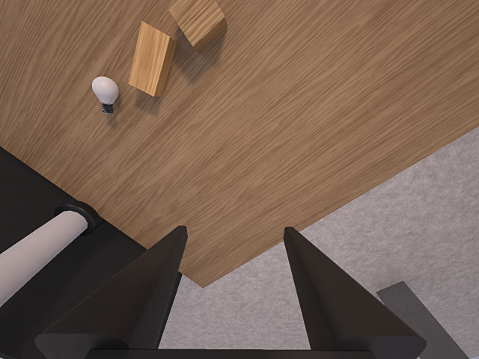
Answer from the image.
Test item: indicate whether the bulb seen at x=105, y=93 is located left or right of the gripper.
Left
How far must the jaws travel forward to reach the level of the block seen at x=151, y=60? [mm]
221mm
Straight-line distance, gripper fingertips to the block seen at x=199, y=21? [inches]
10.8in
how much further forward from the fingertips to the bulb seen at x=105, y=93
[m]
0.221m
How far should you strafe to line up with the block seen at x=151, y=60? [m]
Left 0.127m
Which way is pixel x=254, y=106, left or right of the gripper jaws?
Right
